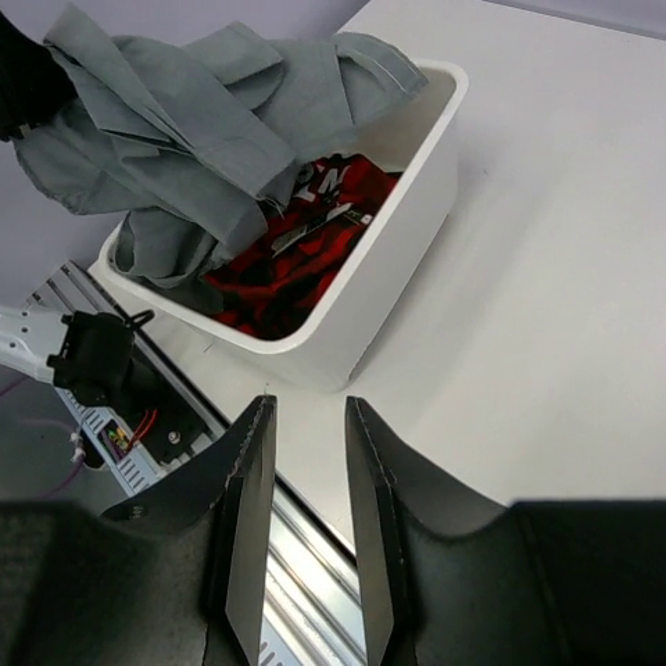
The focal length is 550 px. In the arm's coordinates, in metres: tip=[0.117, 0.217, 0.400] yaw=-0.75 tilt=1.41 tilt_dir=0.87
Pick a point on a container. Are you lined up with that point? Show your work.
Container: at (311, 361)
Going straight down, the gripper lands at: (467, 576)
Offset right in the picture ~ -0.096 m
Offset up in the picture ~ 0.166 m
Picture right, in the arm's axes = (cos(yaw), sin(yaw)) = (cos(-0.75), sin(-0.75)) = (0.732, -0.682)
Picture up, in the arm's axes = (-sin(yaw), cos(yaw)) = (0.682, 0.732)
Move = offset right * picture right + offset up * picture up = -0.096 * (0.732, -0.682) + 0.166 * (0.682, 0.732) = (0.043, 0.187) m
Goal = tip + move = (0.117, 0.217) + (0.043, 0.187) = (0.160, 0.404) m
Distance to move = sqrt(0.043**2 + 0.187**2) = 0.192 m
Lined up (within 0.02 m)? 0.192 >= 0.02, so no
